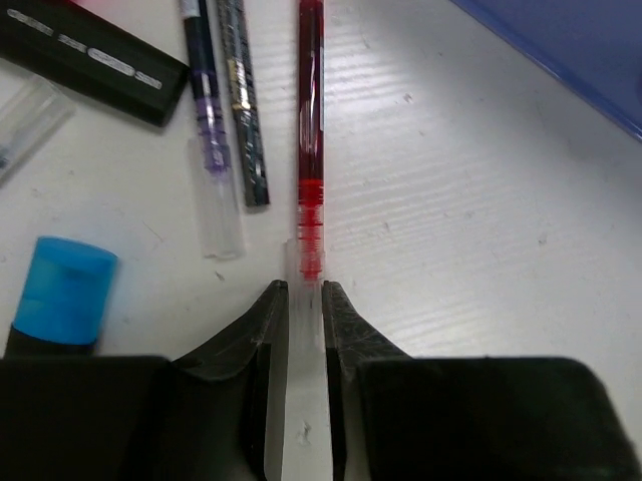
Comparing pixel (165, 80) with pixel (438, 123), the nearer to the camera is pixel (165, 80).
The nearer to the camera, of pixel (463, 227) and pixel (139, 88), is pixel (139, 88).
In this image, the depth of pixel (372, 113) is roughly 15 centimetres.
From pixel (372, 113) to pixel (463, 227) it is 6 centimetres.
